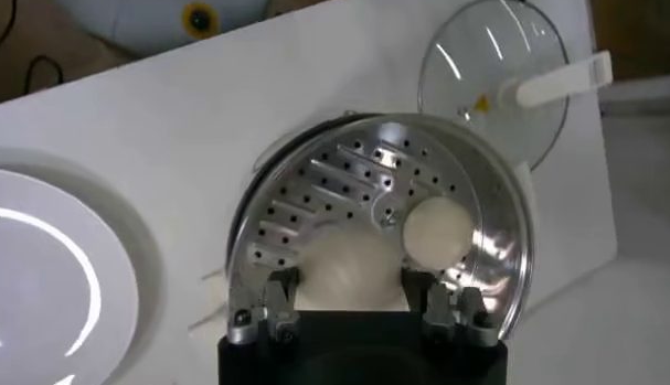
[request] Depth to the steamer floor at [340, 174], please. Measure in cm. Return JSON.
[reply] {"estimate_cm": 36.6}
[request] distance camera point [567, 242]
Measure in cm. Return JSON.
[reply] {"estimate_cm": 67.1}
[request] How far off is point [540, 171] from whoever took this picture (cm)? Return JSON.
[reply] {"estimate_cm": 62.8}
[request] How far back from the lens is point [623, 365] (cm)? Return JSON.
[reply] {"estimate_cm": 51.7}
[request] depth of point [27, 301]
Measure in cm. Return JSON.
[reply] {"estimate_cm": 43.1}
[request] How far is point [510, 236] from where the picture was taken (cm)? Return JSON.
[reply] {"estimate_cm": 38.2}
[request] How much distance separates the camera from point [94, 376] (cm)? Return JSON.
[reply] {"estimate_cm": 45.5}
